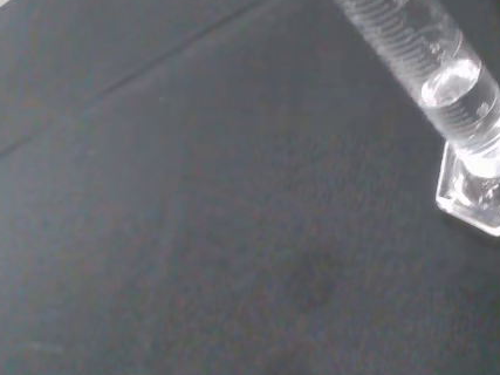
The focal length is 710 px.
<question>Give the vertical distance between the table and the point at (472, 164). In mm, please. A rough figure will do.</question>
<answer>18</answer>
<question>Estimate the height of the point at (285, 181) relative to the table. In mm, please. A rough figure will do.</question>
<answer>0</answer>
